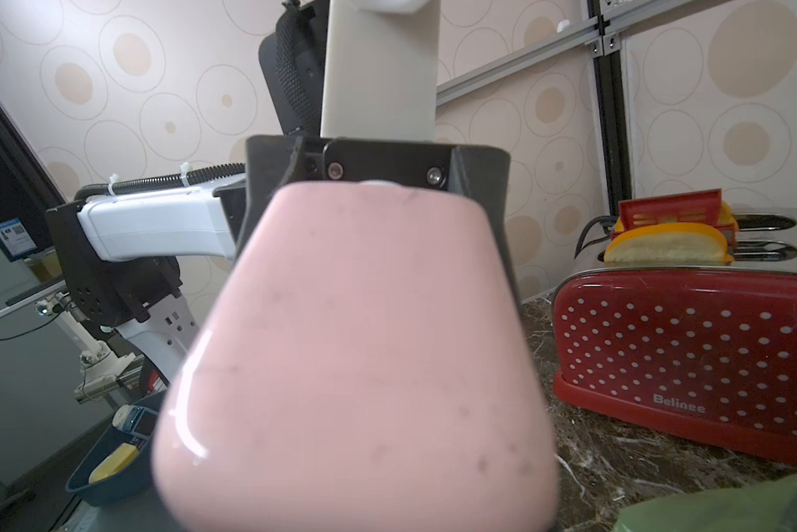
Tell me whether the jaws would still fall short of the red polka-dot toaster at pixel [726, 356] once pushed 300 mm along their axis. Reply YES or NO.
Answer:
NO.
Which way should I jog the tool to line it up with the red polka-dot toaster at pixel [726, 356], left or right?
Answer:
Right.
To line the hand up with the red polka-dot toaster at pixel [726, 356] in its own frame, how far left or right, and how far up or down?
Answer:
Right by 339 mm / down by 116 mm.
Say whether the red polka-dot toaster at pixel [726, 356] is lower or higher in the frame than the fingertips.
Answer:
Higher.
